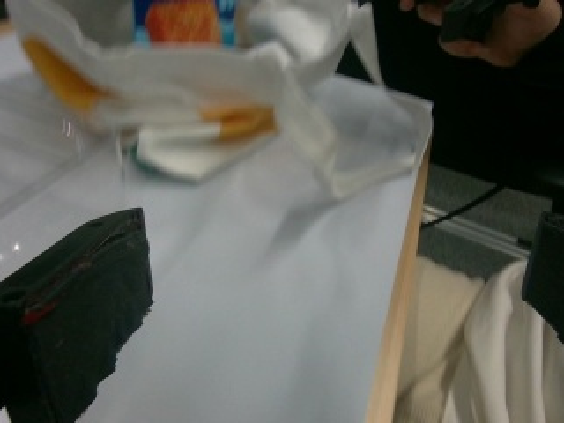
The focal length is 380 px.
Measured point to point, the bag @ (x=219, y=80) and the spot at pixel (x=191, y=252) are 13.0 centimeters apart.
The camera is separated from the bag @ (x=219, y=80) by 28.9 centimeters.
The distance between the camera and the spot at pixel (x=224, y=96) comes out to 30.2 centimeters.
When the spot at pixel (x=191, y=252) and the spot at pixel (x=455, y=289) are compared by camera distance, the farther is the spot at pixel (x=455, y=289).
